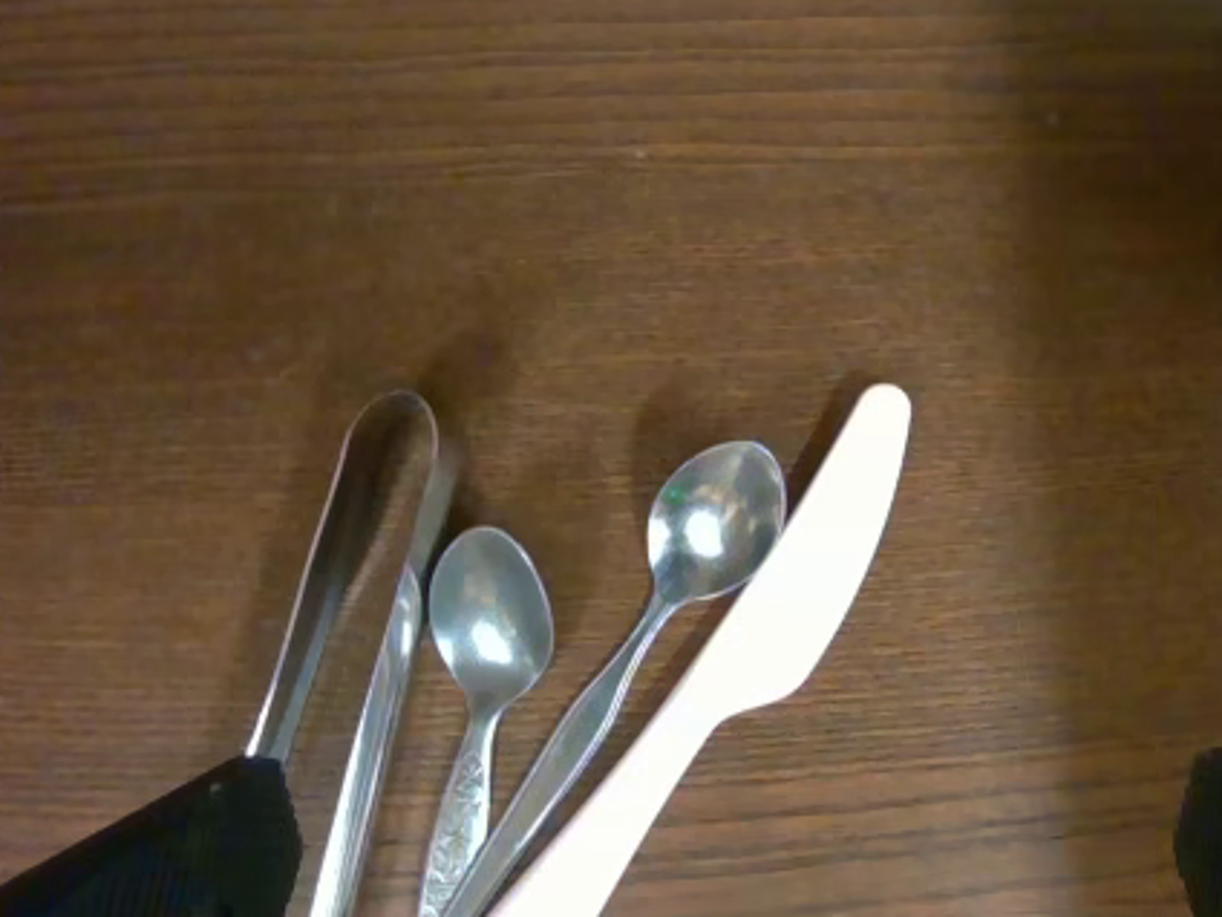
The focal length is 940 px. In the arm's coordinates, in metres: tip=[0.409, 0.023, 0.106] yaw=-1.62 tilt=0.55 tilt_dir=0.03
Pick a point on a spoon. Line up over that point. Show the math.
Spoon: at (719, 511)
Where the gripper would land: (761, 673)
Offset right in the image ≈ -0.009 m
Offset up in the image ≈ 0.036 m
Image right, in the arm's axes = (cos(yaw), sin(yaw)) = (cos(-1.62), sin(-1.62)) = (-0.049, -0.999)
Image up, in the arm's axes = (-sin(yaw), cos(yaw)) = (0.999, -0.049)
Move = offset right * image right + offset up * image up = -0.009 * (-0.049, -0.999) + 0.036 * (0.999, -0.049) = (0.036, 0.007) m
Goal = tip + move = (0.409, 0.023) + (0.036, 0.007) = (0.445, 0.030) m
Length of the move = sqrt(0.036^2 + 0.007^2) = 0.037 m
Lined up before the move (within 0.02 m)? 0.037 >= 0.02, so no
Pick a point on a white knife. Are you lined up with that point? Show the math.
White knife: at (762, 653)
Where the gripper would land: (761, 673)
Offset right in the image ≈ 0.000 m
Offset up in the image ≈ 0.005 m
Image right, in the arm's axes = (cos(yaw), sin(yaw)) = (cos(-1.62), sin(-1.62)) = (-0.049, -0.999)
Image up, in the arm's axes = (-sin(yaw), cos(yaw)) = (0.999, -0.049)
Move = offset right * image right + offset up * image up = 0.000 * (-0.049, -0.999) + 0.005 * (0.999, -0.049) = (0.005, 0.000) m
Goal = tip + move = (0.409, 0.023) + (0.005, 0.000) = (0.414, 0.023) m
Length of the move = sqrt(0.005^2 + 0.000^2) = 0.005 m
Lined up (within 0.02 m)? 0.005 < 0.02, so yes
